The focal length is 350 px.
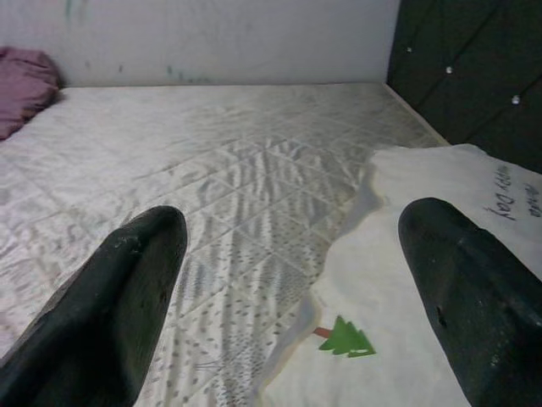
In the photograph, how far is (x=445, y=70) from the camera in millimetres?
924

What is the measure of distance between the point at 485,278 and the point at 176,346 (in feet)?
1.51

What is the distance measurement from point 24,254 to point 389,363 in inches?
24.13

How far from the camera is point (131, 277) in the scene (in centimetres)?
6.6

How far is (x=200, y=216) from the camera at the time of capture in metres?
0.68

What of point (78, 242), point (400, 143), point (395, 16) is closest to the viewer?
point (78, 242)

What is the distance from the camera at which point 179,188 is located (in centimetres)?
75.5

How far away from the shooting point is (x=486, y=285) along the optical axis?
0.211 ft

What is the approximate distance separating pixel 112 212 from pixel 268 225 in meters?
0.32

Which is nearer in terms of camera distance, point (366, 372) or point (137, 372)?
point (137, 372)

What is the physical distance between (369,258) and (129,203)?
52.2 cm

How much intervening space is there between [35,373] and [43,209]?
0.78 meters

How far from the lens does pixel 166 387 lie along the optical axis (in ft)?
1.36

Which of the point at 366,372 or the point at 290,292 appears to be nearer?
the point at 366,372

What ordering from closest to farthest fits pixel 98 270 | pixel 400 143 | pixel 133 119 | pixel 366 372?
pixel 98 270 → pixel 366 372 → pixel 400 143 → pixel 133 119

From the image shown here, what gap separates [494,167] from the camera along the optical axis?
515mm

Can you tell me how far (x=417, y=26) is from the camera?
3.489 feet

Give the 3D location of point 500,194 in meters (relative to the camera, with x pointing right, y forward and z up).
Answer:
(0.297, 0.449, 0.011)

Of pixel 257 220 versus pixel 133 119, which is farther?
pixel 133 119

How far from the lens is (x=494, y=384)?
0.06 metres

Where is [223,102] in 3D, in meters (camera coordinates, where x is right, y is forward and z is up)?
(-0.171, 1.172, 0.342)

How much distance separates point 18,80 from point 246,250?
1.06 m

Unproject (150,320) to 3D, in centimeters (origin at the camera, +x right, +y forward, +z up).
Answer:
(-2.8, 7.8, -2.7)
